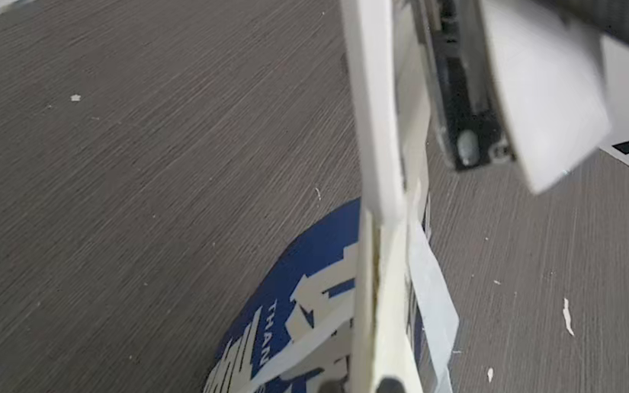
| the spot at column 136, row 25 range from camera | 19.7 inches |
| the spot at column 151, row 335 depth | 13.4 inches |
| the spot at column 188, row 221 depth (from camera) | 15.6 inches |
| the spot at column 146, row 68 to the spot at column 151, row 335 straight line | 9.4 inches |
| distance from camera to the spot at column 99, row 181 | 15.4 inches |
| the spot at column 146, row 68 or the spot at column 43, row 373 in front | The spot at column 43, row 373 |
| the spot at column 199, row 358 depth from viewpoint | 13.5 inches |
